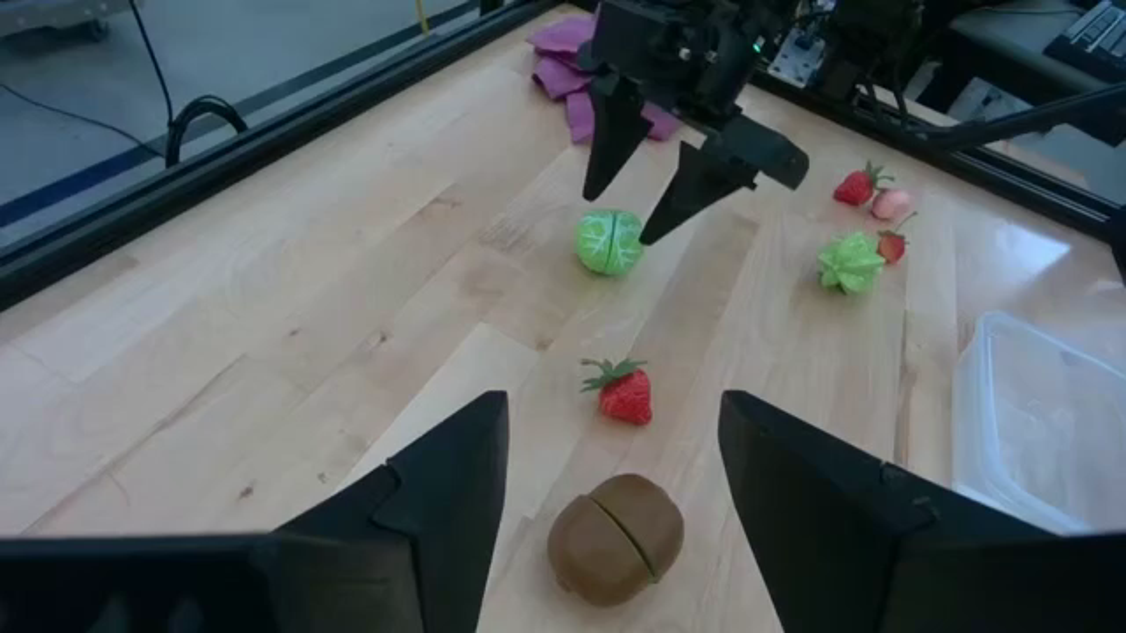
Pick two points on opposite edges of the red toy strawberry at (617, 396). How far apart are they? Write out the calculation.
Actual span ≈ 3.1 cm
Edges: (617, 364), (617, 417)
Span in the image = 417 - 364 = 53 px
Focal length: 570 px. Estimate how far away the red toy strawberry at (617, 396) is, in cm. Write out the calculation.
Depth = focal length × actual span / span in the image = 570 × 3.1 / 53 = 33.3 cm
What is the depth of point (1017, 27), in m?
0.922
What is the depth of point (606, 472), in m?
0.323
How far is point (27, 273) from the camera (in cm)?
30.8
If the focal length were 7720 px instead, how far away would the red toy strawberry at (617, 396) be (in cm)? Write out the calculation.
Depth = focal length × actual span / span in the image = 7720 × 3.1 / 53 = 451.5 cm
